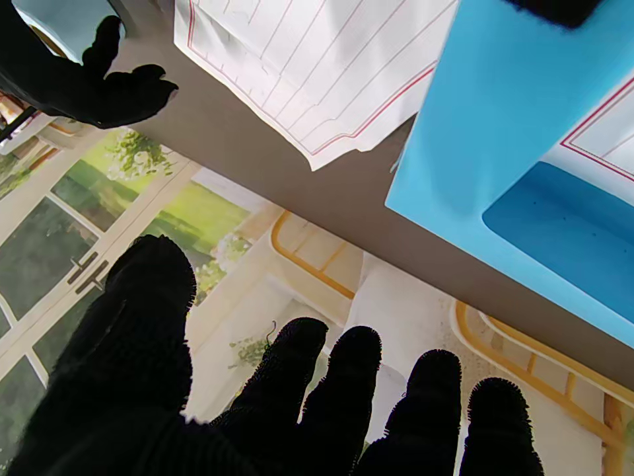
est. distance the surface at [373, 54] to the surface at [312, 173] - 20.8 cm
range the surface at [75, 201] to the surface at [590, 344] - 84.1 cm
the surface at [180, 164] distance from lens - 67.6 cm
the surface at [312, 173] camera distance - 41.8 cm
